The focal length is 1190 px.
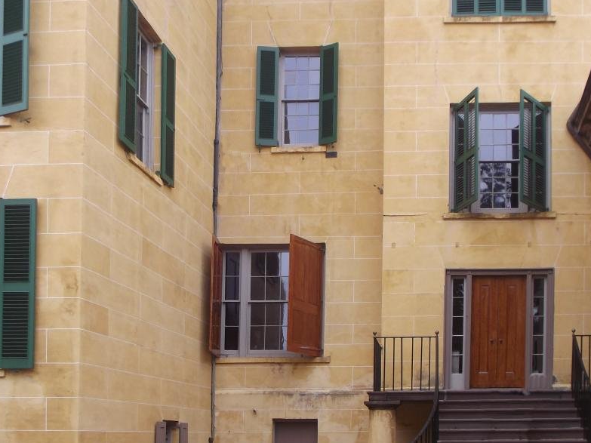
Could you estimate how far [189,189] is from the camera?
58.1 feet

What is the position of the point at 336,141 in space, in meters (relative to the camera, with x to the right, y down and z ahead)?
(0.67, -1.32, 19.60)

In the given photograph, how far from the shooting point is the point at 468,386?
18.5 m

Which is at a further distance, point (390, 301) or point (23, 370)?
point (390, 301)

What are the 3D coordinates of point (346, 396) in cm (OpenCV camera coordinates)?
(81, 279, 1901)

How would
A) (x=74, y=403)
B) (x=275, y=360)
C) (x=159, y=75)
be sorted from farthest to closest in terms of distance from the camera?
(x=275, y=360) → (x=159, y=75) → (x=74, y=403)

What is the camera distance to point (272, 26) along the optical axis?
1995cm

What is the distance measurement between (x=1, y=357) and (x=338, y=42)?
366 inches

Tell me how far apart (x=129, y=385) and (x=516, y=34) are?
28.9 ft

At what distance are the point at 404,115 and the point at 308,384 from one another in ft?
15.0

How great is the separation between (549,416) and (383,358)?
2813 mm

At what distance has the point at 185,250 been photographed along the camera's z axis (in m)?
17.4

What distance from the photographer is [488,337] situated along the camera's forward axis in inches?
730

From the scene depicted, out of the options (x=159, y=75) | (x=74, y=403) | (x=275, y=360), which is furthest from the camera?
(x=275, y=360)

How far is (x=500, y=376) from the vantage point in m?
18.4

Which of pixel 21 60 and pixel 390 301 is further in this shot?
pixel 390 301

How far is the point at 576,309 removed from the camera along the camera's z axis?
59.9ft

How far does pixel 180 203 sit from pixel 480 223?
189 inches

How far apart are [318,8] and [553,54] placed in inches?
156

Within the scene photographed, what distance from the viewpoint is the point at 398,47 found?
19159mm

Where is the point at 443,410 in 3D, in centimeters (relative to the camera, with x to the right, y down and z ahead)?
(213, 273, 1720)

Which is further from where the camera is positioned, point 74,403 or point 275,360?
point 275,360

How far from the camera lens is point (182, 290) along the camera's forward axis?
17125 millimetres
